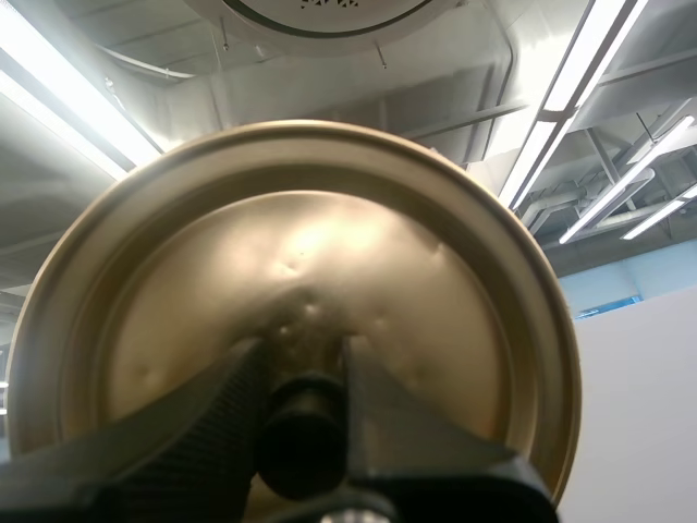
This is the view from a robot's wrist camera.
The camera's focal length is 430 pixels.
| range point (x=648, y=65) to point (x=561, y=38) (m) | 0.51 |
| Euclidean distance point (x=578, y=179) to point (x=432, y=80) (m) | 2.53 |
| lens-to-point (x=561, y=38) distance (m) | 2.07 |
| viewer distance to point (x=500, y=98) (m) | 2.36 |
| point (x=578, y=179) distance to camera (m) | 4.03 |
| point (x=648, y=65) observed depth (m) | 2.16 |
